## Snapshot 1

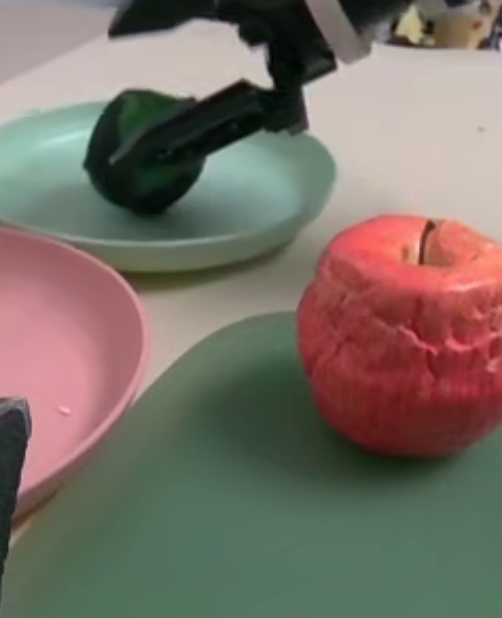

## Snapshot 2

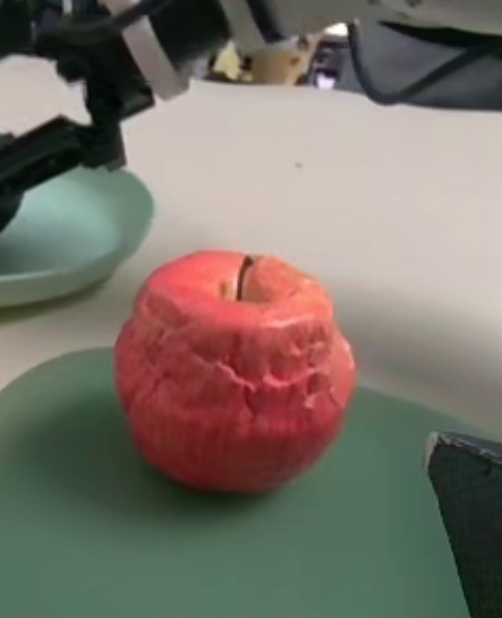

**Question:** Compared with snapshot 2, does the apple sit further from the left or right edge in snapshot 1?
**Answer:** left

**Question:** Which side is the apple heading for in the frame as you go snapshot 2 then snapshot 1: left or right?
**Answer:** right

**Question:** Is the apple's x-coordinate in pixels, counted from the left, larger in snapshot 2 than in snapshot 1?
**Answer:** no

